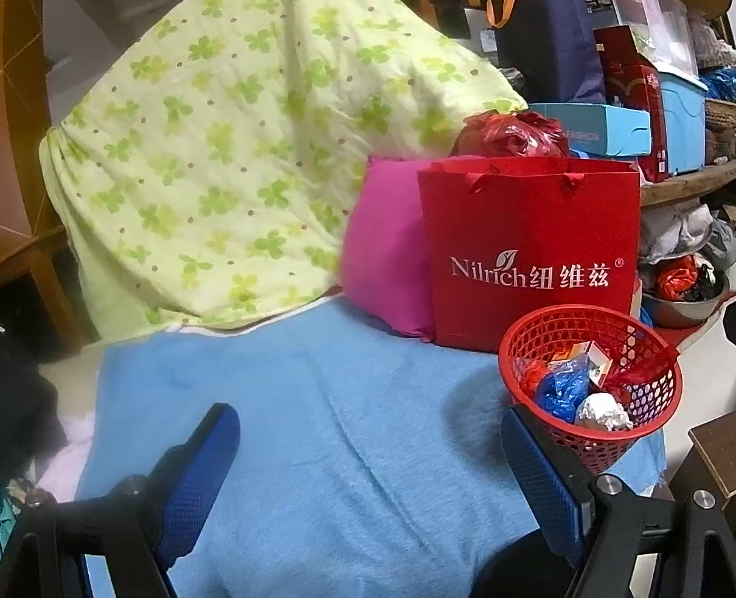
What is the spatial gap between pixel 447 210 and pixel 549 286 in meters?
0.189

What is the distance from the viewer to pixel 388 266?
2.399 feet

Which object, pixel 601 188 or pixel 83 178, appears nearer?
pixel 601 188

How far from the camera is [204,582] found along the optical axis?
318 millimetres

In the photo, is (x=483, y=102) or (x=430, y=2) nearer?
(x=483, y=102)

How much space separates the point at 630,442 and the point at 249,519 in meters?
0.470

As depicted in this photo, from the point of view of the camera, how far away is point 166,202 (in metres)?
1.031

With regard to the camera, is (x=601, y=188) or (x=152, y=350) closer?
(x=601, y=188)

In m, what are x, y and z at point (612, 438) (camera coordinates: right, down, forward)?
(0.234, 0.132, 0.283)

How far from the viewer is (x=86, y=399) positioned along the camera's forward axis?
702 millimetres

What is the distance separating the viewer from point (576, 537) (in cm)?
6.0

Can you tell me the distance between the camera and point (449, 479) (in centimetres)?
42.1

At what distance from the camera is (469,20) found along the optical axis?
121.4cm

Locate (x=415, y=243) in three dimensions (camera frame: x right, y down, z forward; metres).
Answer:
(0.089, -0.104, 0.695)

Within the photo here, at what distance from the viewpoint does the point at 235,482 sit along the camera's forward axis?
0.475 metres

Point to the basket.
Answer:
(642,423)

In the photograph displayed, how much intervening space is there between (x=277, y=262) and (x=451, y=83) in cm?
71.3

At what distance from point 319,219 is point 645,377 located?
3.300 ft
